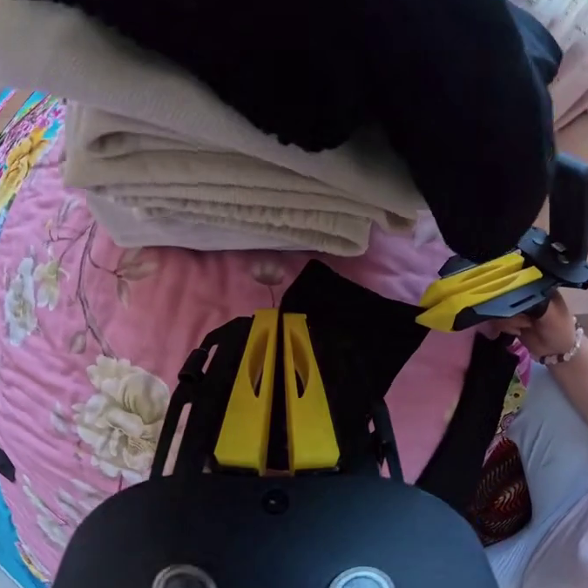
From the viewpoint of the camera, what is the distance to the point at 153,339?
290mm

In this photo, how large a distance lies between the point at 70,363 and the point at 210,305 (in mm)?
259

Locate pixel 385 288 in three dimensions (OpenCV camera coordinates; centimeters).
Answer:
(11.9, -0.8, 30.7)

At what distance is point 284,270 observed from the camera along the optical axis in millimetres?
299

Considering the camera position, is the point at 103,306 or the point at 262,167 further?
the point at 103,306

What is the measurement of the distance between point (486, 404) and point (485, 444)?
7.4 centimetres

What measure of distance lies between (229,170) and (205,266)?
7.66 inches

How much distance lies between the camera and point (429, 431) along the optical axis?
11.05 inches

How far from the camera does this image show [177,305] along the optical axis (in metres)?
0.30

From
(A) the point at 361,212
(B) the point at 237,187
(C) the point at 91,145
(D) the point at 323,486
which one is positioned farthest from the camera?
(A) the point at 361,212

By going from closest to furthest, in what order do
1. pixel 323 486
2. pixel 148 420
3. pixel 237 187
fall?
pixel 323 486 → pixel 237 187 → pixel 148 420

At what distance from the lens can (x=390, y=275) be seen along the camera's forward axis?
1.013ft

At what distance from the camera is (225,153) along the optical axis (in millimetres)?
123

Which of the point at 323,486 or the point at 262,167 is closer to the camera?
the point at 323,486

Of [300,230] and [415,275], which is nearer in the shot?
[300,230]

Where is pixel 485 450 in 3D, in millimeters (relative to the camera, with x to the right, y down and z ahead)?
(321, 250, 279)

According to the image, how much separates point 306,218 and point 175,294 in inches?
8.37

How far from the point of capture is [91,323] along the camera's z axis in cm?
28.5

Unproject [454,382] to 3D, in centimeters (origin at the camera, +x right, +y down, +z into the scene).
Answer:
(22.9, 12.2, 29.2)

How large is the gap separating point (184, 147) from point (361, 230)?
14.7 cm

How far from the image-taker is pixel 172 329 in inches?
11.54

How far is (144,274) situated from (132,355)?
11.3cm

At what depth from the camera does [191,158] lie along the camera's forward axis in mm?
119
